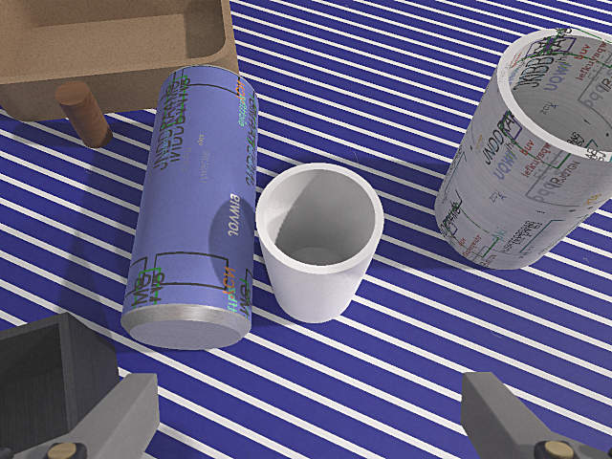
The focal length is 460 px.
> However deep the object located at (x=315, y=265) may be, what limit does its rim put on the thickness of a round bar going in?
~4.2 cm
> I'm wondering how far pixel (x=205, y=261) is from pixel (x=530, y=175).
~12.9 cm
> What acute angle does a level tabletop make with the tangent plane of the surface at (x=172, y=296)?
~1 degree
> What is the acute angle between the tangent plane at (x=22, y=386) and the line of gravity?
~89 degrees
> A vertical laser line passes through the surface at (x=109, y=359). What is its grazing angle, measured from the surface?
~0 degrees
